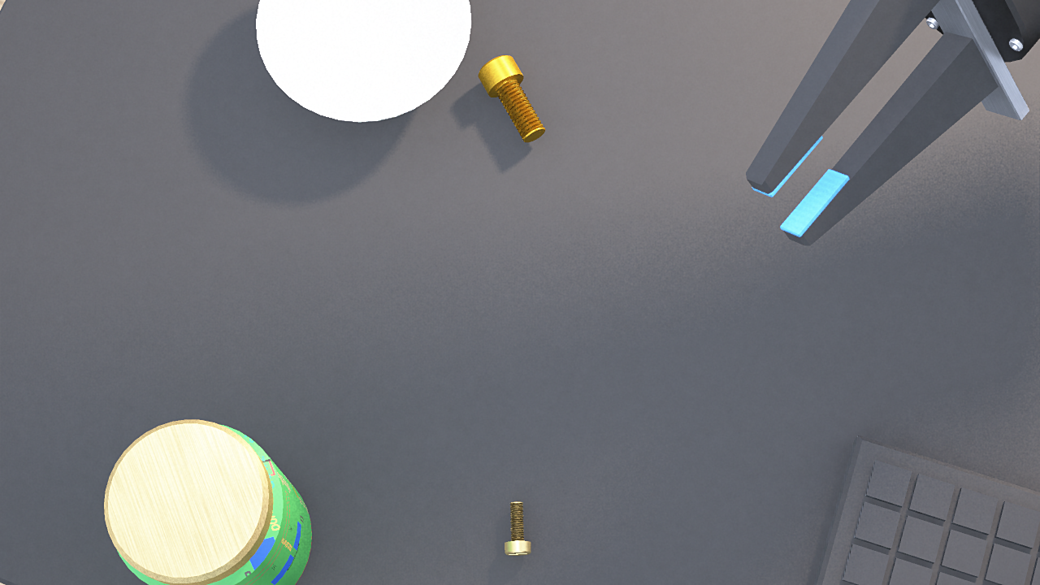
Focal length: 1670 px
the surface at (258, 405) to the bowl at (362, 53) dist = 175 mm
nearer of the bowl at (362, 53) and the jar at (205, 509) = the jar
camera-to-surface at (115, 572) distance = 730 mm
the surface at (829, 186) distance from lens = 588 mm
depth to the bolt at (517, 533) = 724 mm
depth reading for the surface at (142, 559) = 622 mm
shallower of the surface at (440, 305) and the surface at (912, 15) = the surface at (912, 15)
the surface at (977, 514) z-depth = 715 mm
